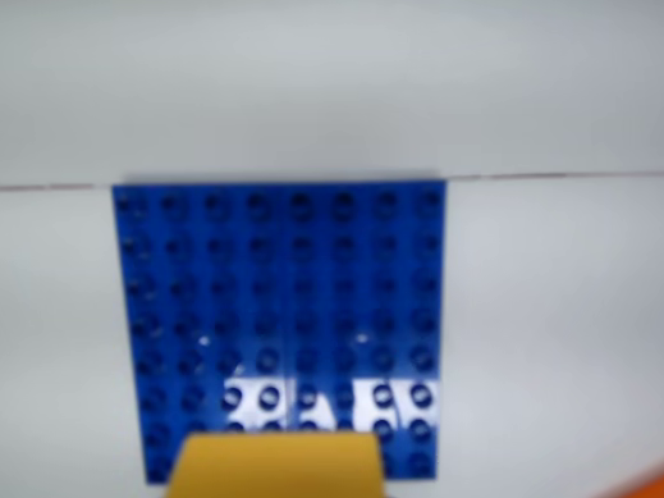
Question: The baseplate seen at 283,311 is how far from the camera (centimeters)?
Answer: 37.5

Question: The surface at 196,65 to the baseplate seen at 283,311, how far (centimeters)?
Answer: 8.7

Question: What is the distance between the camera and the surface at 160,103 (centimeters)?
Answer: 36.5

